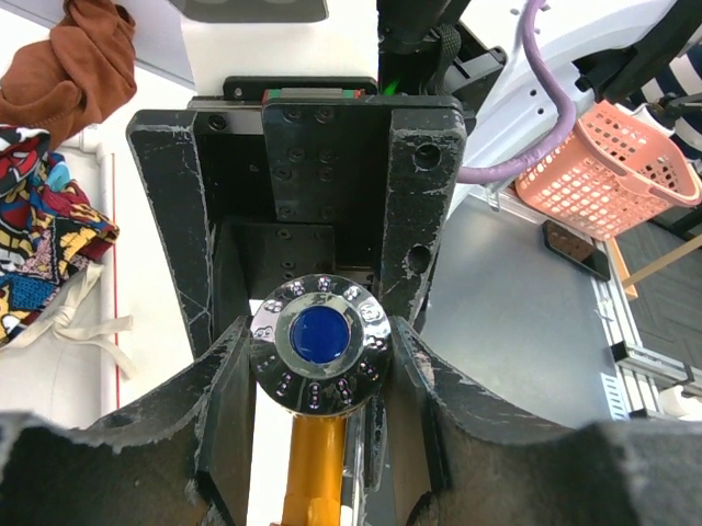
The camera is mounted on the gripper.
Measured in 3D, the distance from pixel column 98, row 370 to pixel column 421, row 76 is 372 mm.
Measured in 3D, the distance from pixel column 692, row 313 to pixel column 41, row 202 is 3372 mm.
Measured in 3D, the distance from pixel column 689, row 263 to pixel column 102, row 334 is 3733 mm.
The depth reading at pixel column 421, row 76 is 247 mm.
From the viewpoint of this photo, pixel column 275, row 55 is 151 mm away.
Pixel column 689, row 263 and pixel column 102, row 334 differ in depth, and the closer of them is pixel column 102, row 334.
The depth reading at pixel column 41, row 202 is 428 mm.
